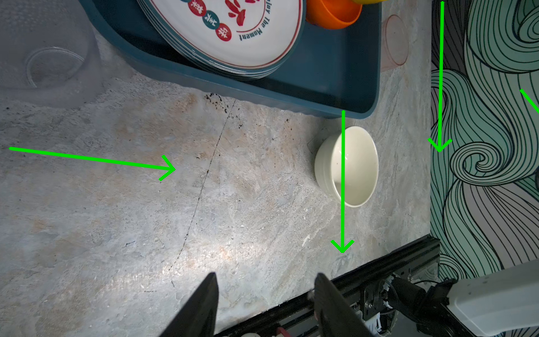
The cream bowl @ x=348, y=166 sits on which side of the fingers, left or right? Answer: Right, I think.
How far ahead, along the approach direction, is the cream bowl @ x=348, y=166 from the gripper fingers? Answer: Looks like 247 millimeters.
